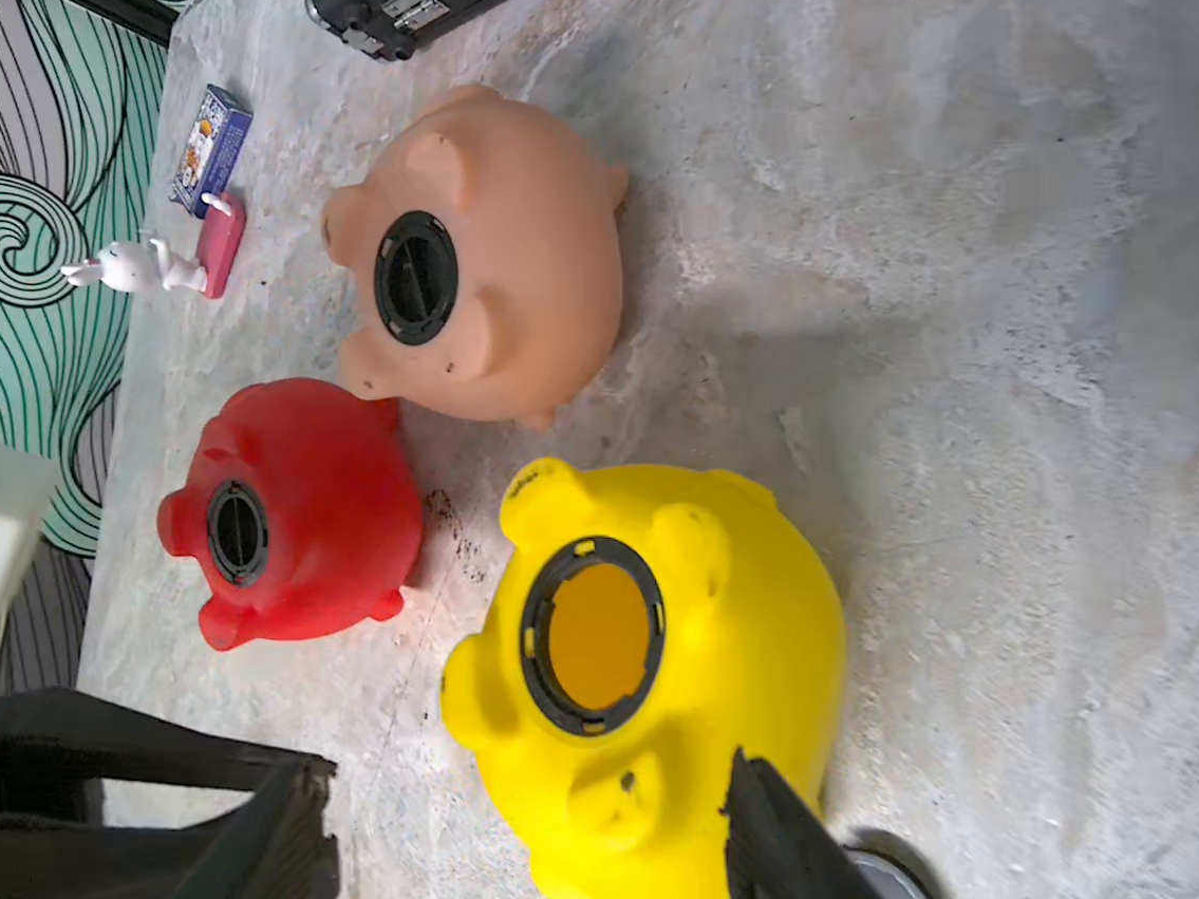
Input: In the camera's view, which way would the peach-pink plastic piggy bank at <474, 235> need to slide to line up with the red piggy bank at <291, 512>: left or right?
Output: left
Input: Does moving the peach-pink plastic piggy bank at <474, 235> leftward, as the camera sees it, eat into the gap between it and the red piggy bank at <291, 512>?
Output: yes
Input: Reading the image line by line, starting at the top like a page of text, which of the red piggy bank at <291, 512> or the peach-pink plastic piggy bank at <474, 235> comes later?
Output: the red piggy bank
